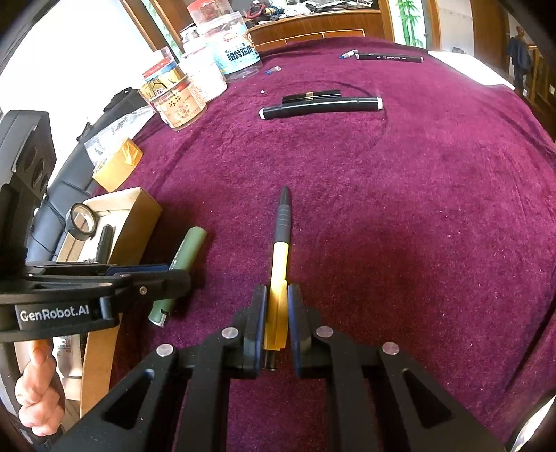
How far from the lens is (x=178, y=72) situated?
0.822 feet

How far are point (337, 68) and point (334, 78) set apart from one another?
0.171 ft

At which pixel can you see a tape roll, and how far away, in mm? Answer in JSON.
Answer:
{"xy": [116, 167], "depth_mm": 289}

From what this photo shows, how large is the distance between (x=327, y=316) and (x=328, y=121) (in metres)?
0.191

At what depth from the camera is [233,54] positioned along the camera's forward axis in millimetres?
318

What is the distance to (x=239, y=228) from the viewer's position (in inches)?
6.51

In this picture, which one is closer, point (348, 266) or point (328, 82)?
point (348, 266)

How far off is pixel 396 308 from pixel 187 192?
0.218 meters

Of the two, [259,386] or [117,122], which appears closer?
[259,386]

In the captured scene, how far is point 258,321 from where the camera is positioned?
8.7 cm

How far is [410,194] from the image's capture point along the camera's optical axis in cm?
13.3

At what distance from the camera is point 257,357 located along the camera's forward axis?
0.070m

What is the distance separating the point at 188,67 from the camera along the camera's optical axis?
28.2 centimetres

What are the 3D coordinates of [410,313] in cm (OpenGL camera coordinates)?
(7.5, -4.5, -9.8)

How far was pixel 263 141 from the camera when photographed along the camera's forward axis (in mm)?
214

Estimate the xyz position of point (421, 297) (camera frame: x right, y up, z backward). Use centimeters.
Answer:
(8.4, -3.7, -10.0)

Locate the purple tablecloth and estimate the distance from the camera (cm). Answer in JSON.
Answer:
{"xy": [417, 209], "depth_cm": 12.6}

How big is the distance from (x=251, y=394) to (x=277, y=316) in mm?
54

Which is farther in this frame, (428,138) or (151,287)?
(428,138)
